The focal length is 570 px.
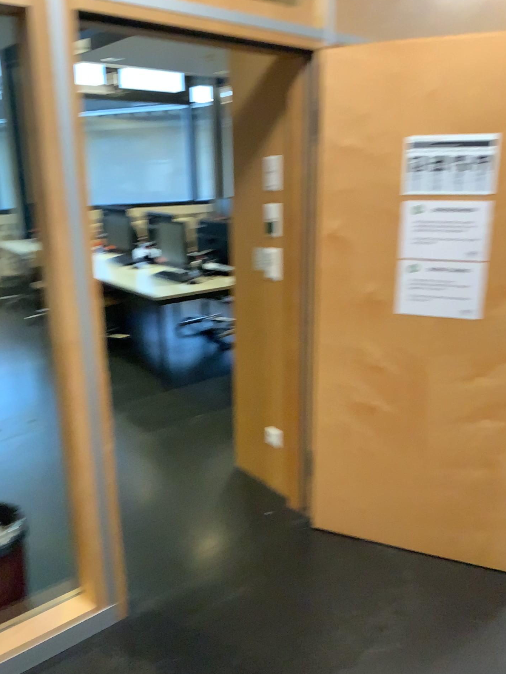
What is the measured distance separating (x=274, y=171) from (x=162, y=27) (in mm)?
781

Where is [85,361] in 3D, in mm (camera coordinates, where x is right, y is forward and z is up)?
(-540, 1830, -77)

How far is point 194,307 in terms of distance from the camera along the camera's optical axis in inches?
181

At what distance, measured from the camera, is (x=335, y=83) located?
206 centimetres

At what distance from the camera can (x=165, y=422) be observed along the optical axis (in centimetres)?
373

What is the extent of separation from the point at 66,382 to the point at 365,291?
3.82 feet

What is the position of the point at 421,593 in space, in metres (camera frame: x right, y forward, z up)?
(0.65, 2.21, -0.99)

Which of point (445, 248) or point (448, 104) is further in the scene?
point (445, 248)

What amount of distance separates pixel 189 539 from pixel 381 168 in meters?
1.76

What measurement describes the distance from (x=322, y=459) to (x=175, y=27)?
1.77 m

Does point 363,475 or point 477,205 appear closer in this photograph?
point 477,205

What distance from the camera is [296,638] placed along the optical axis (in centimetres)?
201

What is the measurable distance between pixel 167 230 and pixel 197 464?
6.83 ft

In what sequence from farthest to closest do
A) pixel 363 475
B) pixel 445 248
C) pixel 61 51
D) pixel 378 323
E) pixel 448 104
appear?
pixel 363 475 → pixel 378 323 → pixel 445 248 → pixel 448 104 → pixel 61 51

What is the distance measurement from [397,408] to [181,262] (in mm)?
2689

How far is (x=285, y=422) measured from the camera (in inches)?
105

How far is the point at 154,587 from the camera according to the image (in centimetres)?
225

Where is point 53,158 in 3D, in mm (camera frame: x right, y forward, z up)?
(-569, 1610, 510)

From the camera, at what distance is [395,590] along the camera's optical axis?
2231 millimetres

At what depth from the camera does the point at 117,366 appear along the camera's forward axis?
480 centimetres

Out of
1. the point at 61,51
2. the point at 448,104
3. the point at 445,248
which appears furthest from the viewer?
the point at 445,248

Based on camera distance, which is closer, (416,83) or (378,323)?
(416,83)

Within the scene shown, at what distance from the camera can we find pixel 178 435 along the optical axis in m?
3.55
